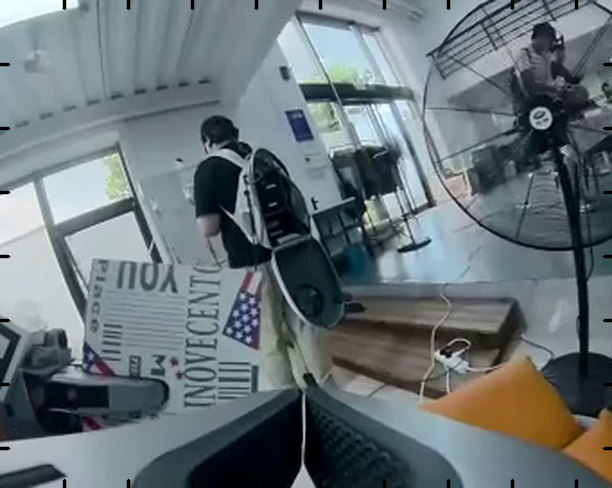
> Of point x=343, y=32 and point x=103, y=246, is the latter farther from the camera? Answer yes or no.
no
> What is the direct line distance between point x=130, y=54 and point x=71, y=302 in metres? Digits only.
2.44
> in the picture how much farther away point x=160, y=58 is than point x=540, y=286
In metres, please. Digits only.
0.91
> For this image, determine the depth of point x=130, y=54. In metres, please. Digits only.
1.88
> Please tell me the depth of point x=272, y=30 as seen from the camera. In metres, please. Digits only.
2.06
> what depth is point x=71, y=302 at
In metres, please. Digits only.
2.21
